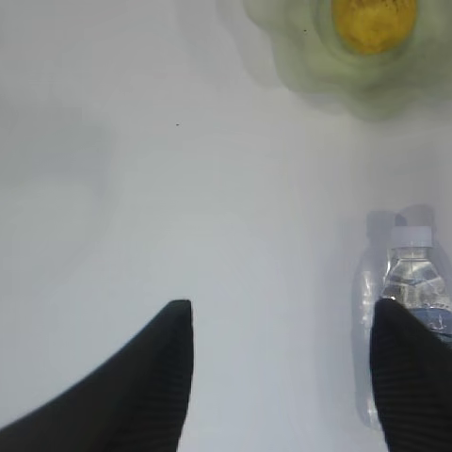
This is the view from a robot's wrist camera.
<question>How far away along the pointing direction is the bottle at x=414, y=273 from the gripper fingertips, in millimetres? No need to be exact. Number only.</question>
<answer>230</answer>
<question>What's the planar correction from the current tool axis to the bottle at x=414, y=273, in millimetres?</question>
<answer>right 109 / down 104</answer>
